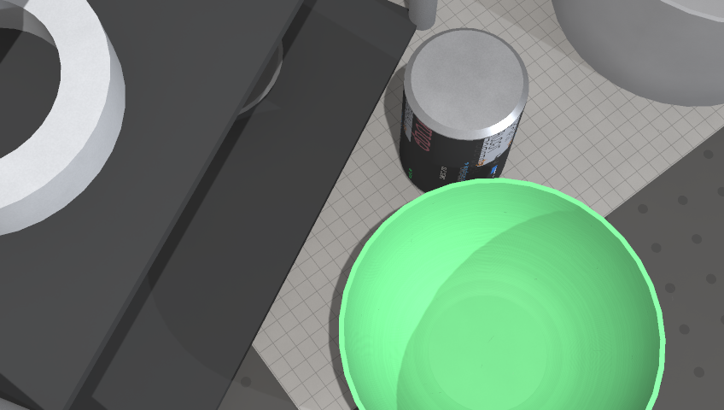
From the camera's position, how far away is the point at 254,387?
0.60 m

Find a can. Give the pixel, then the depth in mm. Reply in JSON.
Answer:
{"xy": [460, 108], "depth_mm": 546}

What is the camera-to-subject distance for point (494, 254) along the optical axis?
0.61m

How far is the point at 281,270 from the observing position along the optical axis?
622 millimetres

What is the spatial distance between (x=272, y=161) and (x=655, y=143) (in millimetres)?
267

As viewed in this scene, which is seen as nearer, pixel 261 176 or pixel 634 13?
pixel 634 13

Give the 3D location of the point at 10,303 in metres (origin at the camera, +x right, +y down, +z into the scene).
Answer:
(-0.135, 0.038, 0.362)

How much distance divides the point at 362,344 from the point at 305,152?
151 mm

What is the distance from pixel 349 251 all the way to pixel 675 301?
0.714 feet

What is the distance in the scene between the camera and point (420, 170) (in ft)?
2.01

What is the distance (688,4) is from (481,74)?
228mm

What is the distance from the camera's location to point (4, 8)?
0.39 metres

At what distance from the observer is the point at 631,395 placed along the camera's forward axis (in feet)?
1.80

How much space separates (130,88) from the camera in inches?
15.48

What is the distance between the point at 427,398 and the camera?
1.939 ft

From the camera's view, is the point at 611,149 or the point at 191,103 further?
the point at 611,149

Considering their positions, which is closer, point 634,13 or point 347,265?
point 634,13

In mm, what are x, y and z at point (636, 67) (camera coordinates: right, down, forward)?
(187, -93, 640)
